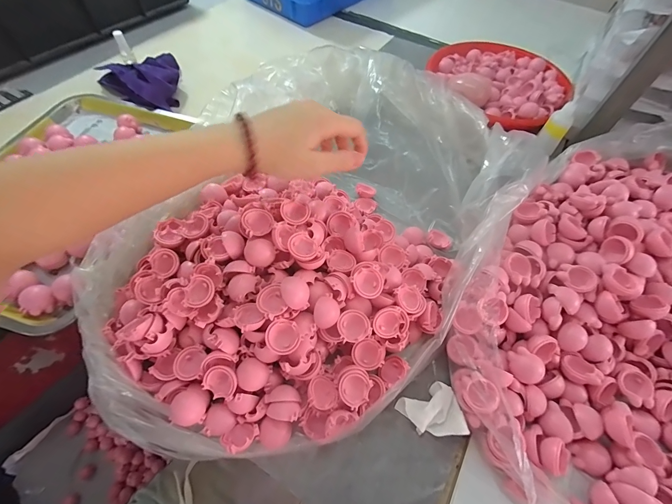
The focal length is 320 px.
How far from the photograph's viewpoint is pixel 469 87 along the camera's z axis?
21.46 inches

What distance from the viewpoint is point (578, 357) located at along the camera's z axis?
0.323m

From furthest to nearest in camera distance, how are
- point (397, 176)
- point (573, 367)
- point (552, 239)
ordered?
point (397, 176) → point (552, 239) → point (573, 367)

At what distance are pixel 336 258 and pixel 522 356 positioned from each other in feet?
0.657

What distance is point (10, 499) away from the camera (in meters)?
0.714

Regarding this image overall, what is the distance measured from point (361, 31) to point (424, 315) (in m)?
0.681

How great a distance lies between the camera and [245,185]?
0.403 metres

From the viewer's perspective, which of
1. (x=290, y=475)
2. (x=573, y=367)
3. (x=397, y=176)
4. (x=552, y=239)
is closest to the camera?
(x=290, y=475)

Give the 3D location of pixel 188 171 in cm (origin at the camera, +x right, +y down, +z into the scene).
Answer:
(-12.1, -6.6, 26.4)

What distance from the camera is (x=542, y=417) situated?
298mm

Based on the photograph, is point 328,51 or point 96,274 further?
point 328,51

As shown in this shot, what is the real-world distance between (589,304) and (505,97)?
1.303ft

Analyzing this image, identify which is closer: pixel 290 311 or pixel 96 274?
pixel 290 311

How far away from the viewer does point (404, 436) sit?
0.300 meters

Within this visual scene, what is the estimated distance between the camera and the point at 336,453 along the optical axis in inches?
11.46

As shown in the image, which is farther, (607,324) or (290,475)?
(607,324)

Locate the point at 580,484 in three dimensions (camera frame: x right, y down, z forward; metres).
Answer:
(0.213, 0.204, 0.282)

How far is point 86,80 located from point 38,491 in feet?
2.980

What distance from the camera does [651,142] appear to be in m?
0.438

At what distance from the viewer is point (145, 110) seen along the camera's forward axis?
1.636 feet

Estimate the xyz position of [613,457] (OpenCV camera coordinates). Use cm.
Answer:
(24.5, 18.2, 28.5)

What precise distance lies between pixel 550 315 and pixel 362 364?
7.57 inches

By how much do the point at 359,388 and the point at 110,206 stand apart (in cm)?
26.1
